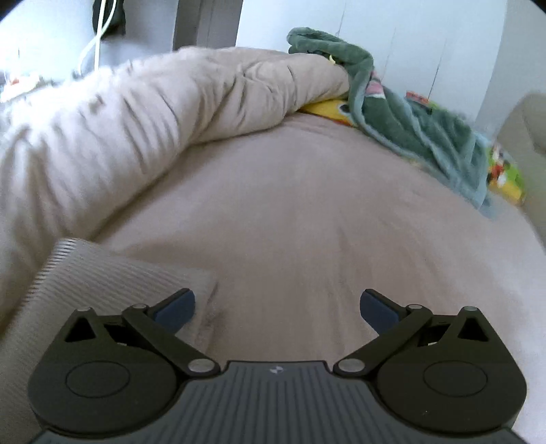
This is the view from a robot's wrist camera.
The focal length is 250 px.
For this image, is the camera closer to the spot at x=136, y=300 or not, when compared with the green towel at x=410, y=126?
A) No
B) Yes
B)
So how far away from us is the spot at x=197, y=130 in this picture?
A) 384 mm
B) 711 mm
A)
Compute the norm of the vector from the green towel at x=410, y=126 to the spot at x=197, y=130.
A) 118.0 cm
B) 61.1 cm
B)
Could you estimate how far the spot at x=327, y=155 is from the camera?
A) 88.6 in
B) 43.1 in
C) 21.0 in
C)
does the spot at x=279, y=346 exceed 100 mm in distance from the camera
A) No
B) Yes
B)
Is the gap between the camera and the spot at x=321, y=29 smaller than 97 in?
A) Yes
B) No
A)
